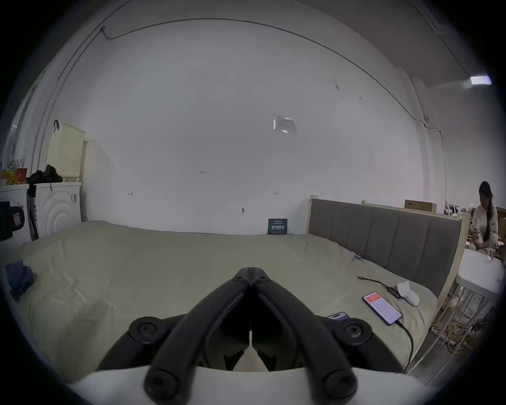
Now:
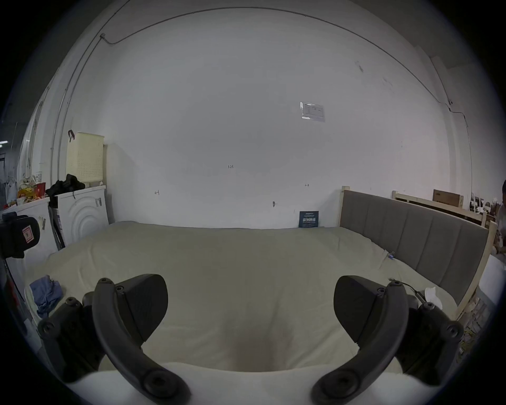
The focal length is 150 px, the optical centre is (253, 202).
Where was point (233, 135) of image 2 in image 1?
[208, 142]
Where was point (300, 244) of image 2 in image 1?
[267, 247]
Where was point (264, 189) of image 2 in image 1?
[234, 196]
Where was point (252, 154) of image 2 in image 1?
[224, 161]
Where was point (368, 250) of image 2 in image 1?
[335, 252]
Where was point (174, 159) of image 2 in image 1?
[149, 161]
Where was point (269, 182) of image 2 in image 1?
[239, 189]
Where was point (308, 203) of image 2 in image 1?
[277, 211]
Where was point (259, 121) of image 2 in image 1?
[234, 130]
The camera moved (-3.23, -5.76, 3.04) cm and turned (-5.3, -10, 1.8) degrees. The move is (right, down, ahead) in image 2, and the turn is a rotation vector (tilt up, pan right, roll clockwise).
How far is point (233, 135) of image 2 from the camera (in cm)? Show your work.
Same point in image 1: (208, 142)
Lens distortion: too large to triangulate
Depth ~ 105.4 cm
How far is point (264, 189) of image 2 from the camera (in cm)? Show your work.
Same point in image 1: (234, 196)
Lens distortion: small
Without the rotation = (234, 196) rotated by (5.3, 10, -1.8) degrees = (260, 182)
Disparity in y = 182 - 189 = -7 px, too small to triangulate
Depth ~ 113.5 cm
